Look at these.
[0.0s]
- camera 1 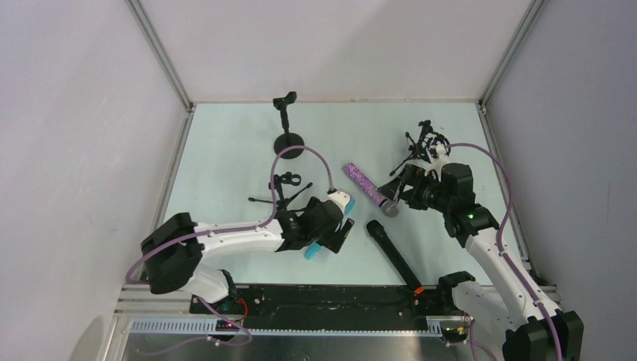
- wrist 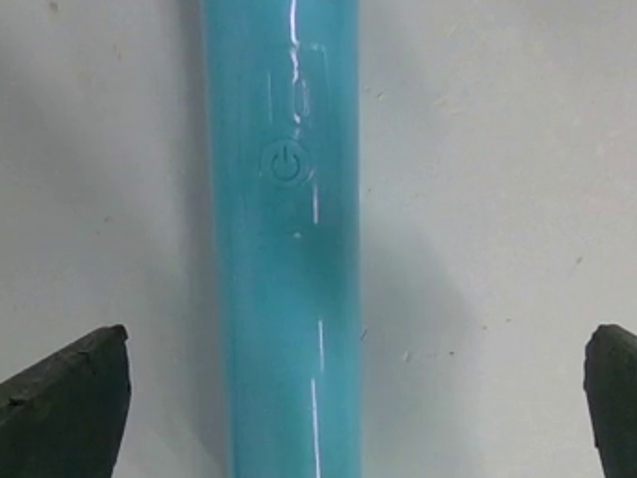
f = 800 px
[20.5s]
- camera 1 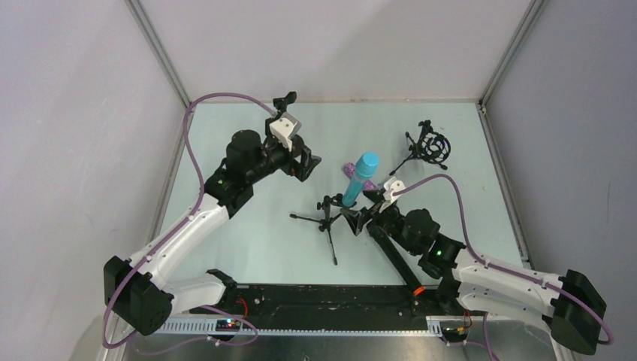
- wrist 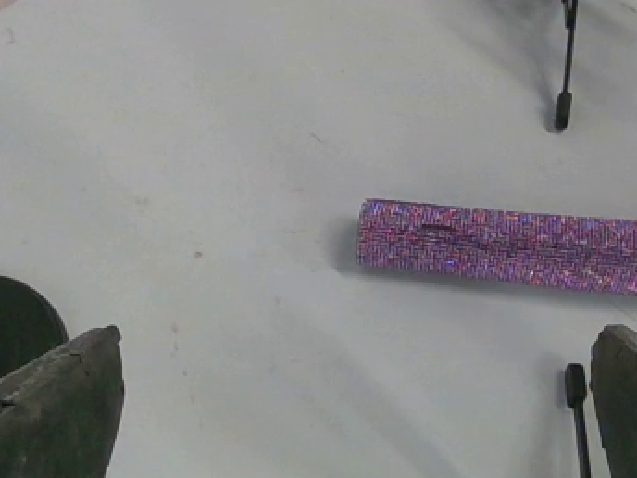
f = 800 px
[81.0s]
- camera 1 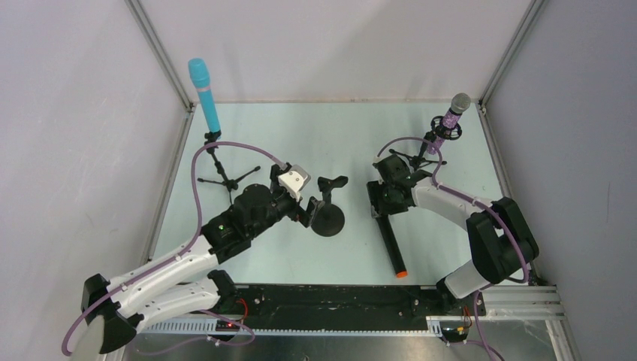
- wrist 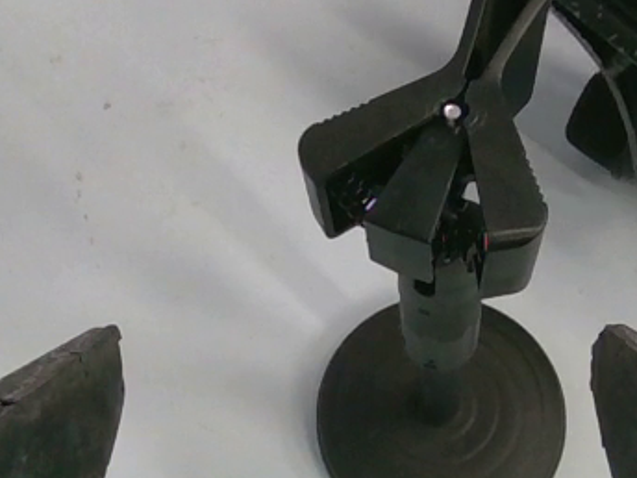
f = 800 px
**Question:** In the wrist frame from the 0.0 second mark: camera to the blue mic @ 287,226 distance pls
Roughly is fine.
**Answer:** about 0.17 m

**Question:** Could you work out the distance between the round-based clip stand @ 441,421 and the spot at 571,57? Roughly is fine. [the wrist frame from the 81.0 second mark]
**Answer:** about 0.22 m

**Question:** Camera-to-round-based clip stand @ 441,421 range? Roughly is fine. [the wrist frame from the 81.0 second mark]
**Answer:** about 0.34 m

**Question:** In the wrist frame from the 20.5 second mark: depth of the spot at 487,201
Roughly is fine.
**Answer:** about 0.47 m

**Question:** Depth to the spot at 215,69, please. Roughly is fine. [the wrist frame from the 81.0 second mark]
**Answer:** about 0.46 m

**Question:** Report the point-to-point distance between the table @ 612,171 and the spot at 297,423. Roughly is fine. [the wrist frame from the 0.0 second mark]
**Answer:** about 0.10 m

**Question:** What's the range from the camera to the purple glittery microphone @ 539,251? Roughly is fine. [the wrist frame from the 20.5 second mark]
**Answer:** about 0.42 m

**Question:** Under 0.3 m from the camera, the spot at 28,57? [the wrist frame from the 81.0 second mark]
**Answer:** no

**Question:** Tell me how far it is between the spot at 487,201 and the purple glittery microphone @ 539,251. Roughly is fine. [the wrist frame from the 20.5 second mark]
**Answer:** about 0.07 m

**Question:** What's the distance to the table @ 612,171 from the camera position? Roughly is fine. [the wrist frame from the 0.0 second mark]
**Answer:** about 0.20 m

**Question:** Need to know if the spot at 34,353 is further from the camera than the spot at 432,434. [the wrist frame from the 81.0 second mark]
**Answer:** yes

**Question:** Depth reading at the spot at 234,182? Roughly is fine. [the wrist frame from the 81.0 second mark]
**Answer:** about 0.43 m

